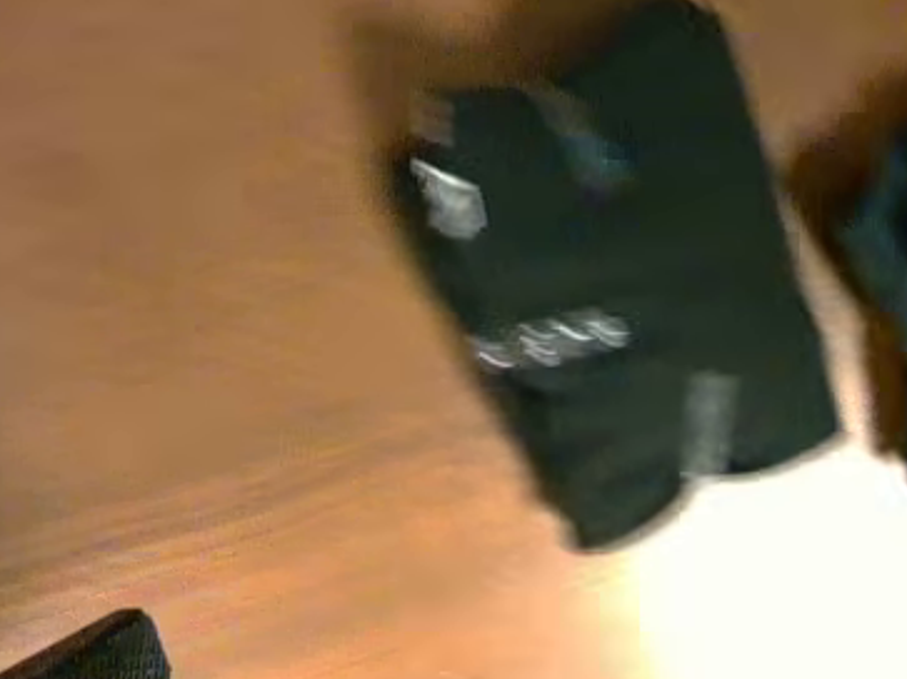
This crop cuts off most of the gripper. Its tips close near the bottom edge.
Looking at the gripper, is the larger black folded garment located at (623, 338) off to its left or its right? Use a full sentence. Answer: Relative to my fingers, the larger black folded garment located at (623, 338) is on my right.
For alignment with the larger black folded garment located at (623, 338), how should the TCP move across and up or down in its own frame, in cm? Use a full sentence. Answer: To line the gripper up with the larger black folded garment located at (623, 338) in its own frame, it should move 2.4 centimeters to the right and 4.5 centimeters down.
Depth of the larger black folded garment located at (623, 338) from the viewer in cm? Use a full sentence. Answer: The distance from the camera to the larger black folded garment located at (623, 338) comes out to 29.6 centimeters.
